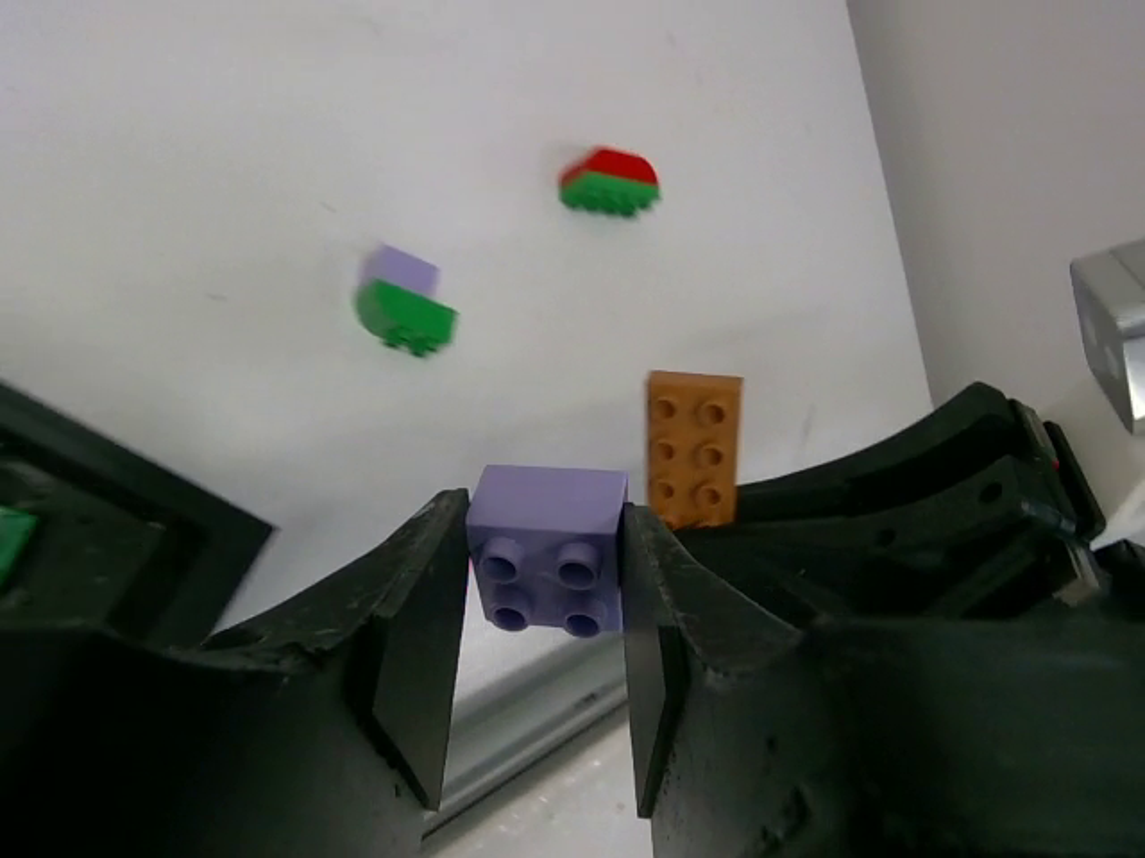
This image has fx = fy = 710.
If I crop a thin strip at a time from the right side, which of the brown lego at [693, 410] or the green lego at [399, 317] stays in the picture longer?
The green lego

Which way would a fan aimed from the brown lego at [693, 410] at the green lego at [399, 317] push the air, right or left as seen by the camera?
Left

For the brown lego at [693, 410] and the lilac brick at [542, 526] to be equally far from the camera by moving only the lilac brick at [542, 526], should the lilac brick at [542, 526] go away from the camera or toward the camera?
Away from the camera

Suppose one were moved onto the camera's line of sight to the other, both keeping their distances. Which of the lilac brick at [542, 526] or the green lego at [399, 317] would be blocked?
The green lego

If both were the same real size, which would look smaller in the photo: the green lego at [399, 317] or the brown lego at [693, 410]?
The green lego

